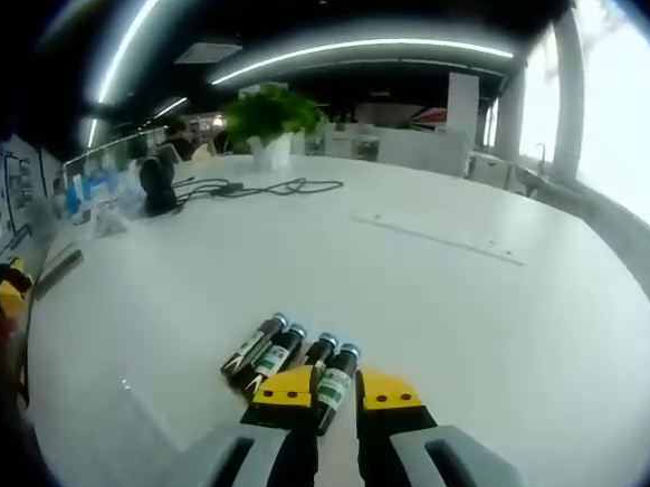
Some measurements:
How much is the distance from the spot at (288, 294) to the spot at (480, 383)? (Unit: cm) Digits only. 19.6
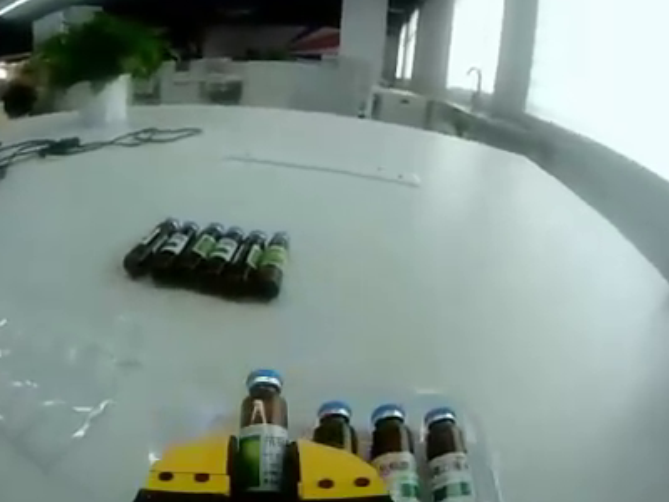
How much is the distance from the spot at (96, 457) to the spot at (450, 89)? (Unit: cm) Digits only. 421.3
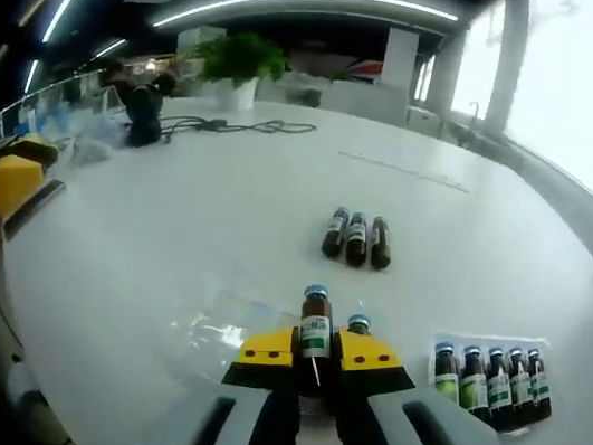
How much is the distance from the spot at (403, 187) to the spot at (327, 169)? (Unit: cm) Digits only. 13.3
